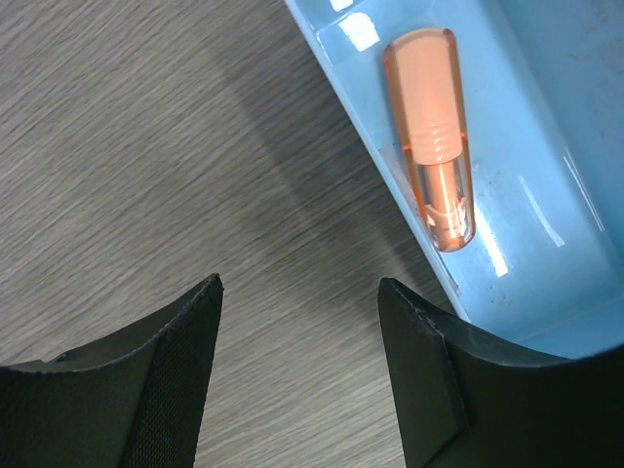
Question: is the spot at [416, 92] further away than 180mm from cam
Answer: no

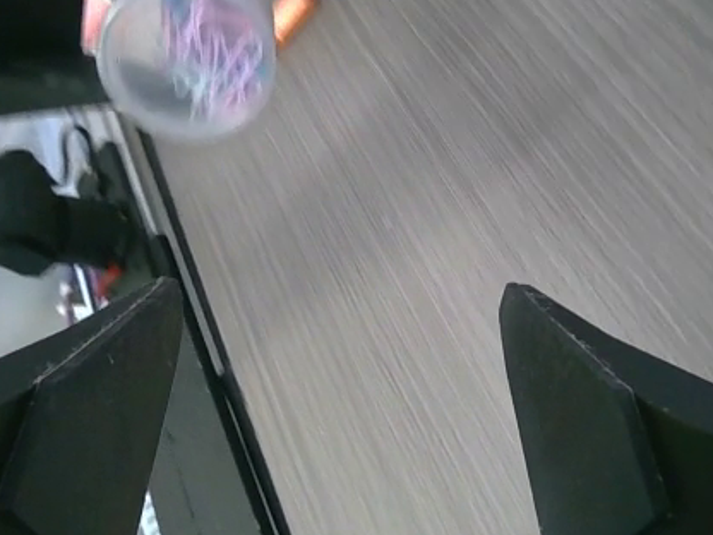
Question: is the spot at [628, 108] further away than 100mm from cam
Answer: yes

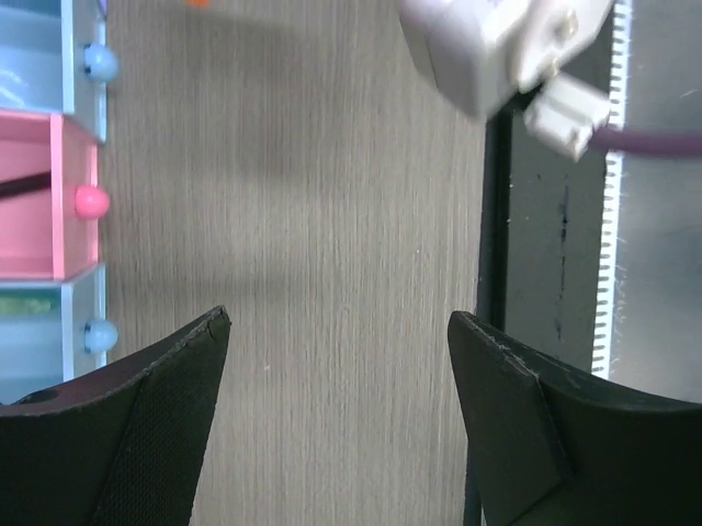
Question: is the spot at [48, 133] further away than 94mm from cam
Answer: yes

